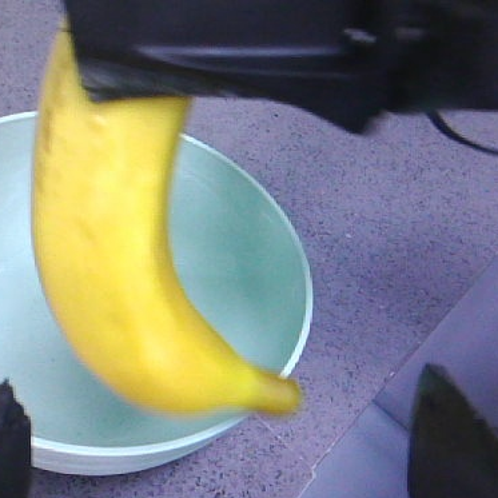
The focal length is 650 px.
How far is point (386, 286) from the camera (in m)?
0.477
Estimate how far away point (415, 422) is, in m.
0.116
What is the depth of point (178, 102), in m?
0.174
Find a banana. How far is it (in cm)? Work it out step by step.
Location: (128, 321)
Edge pixels: (56, 38), (199, 412)
Span in pixels = sqrt((199 - 56)^2 + (412 - 38)^2) = 400 px
True span ≈ 12.3 cm
Depth = focal length * true span / span in pixels = 650 * 12.3 / 400 = 20.0 cm
